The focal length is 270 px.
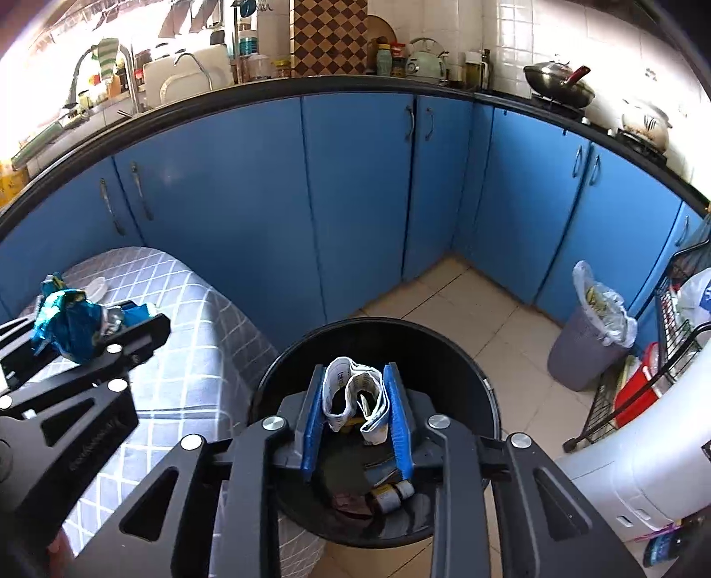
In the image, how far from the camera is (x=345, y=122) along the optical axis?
524mm

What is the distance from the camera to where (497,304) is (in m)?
1.042

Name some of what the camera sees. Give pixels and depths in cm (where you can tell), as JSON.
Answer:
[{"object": "open black bin", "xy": [445, 356], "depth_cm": 26.8}, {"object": "crumpled white paper wrapper", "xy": [356, 396], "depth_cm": 10.8}, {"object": "grey lined bin", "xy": [591, 338]}, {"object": "wire rack", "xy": [664, 326]}]

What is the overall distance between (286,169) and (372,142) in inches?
9.65

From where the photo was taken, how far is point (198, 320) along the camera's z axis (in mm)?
193

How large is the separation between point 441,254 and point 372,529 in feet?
3.602

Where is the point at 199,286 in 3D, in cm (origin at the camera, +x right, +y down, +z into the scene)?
(-14.5, -1.5, 22.6)

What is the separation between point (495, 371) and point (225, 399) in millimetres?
889

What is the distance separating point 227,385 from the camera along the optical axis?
16.1 centimetres

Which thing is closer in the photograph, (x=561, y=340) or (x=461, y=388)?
(x=461, y=388)

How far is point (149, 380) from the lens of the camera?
0.500 ft

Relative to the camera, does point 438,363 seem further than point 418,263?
No

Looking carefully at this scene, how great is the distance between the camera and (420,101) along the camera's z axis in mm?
597

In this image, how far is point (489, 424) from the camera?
0.207m

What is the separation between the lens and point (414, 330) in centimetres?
27.6

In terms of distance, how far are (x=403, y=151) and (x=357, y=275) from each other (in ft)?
1.340

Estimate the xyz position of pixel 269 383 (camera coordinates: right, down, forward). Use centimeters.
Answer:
(-7.8, 7.4, 23.4)

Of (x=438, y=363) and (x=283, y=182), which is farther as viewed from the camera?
(x=283, y=182)
